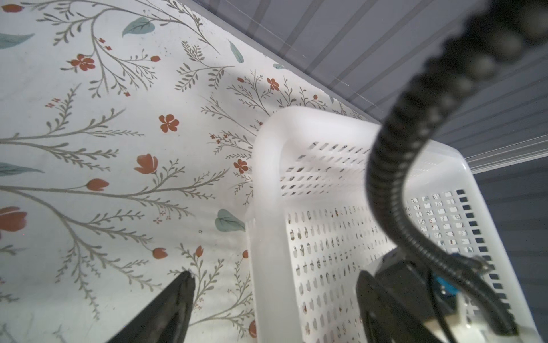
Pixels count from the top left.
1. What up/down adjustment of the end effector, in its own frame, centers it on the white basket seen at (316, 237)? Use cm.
Shift 7.4 cm down.
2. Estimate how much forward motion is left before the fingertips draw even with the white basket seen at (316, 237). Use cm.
10.2 cm.
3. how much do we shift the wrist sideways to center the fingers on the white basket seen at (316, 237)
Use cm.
Just about 4.9 cm right.
